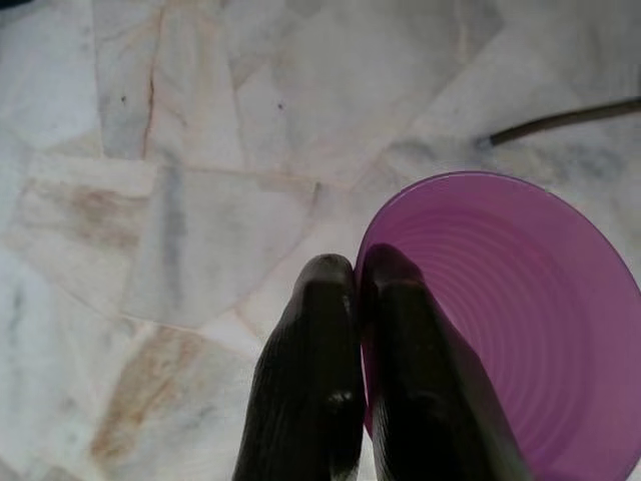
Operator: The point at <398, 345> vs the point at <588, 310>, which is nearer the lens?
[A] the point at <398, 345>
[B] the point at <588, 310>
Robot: A
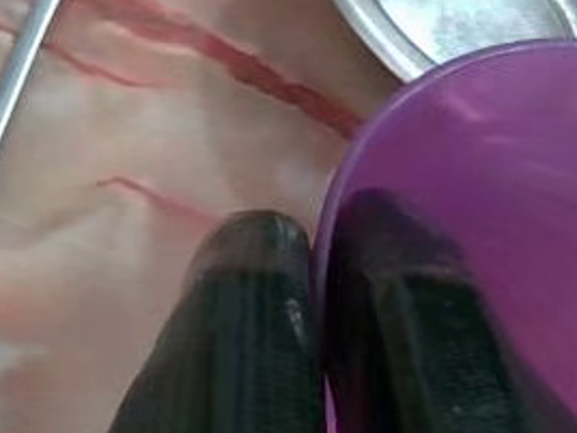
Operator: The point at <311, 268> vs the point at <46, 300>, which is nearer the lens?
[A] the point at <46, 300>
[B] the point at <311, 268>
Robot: B
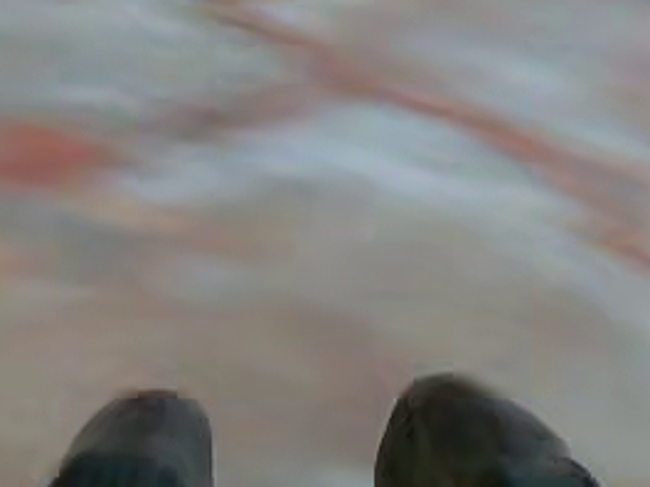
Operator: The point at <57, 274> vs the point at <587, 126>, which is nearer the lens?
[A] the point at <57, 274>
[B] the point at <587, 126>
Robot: A
